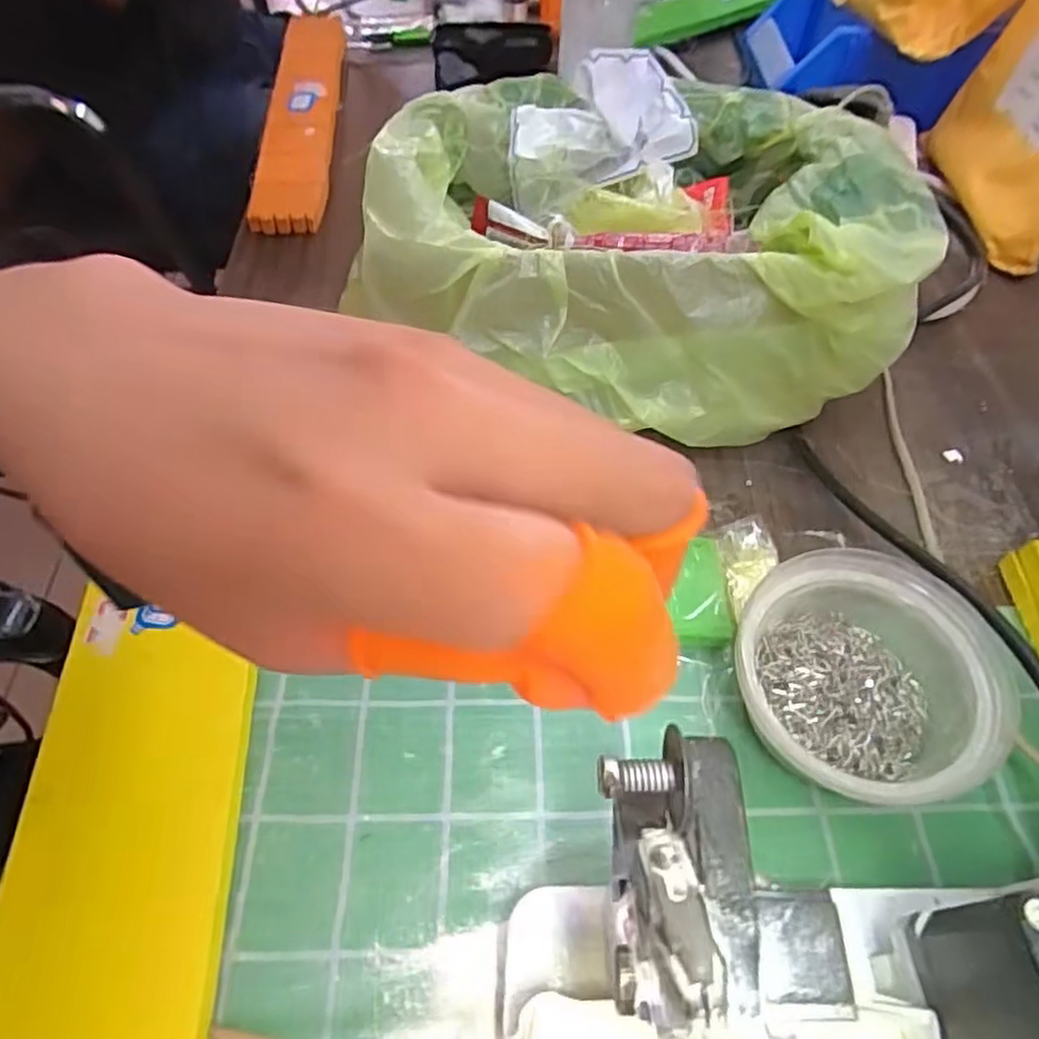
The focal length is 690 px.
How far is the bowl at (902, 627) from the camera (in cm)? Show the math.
Opposite edges: (734, 671), (1016, 673)
True size ≈ 11.6 cm
Size in pixels = sqrt((1016 - 734)^2 + (673 - 671)^2) = 282 px
Distance from the camera = focal length * true size / size in pixels = 690 * 11.6 / 282 = 28.4 cm
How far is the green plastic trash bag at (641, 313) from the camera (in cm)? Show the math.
Opposite edges: (368, 160), (917, 325)
True size ≈ 32.3 cm
Size in pixels = sqrt((917 - 368)^2 + (325 - 160)^2) = 573 px
Distance from the camera = focal length * true size / size in pixels = 690 * 32.3 / 573 = 38.9 cm
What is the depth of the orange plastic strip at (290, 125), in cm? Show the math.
Opposite edges: (326, 15), (280, 234)
True size ≈ 20.0 cm
Size in pixels = sqrt((326 - 280)^2 + (234 - 15)^2) = 224 px
Distance from the camera = focal length * true size / size in pixels = 690 * 20.0 / 224 = 61.6 cm
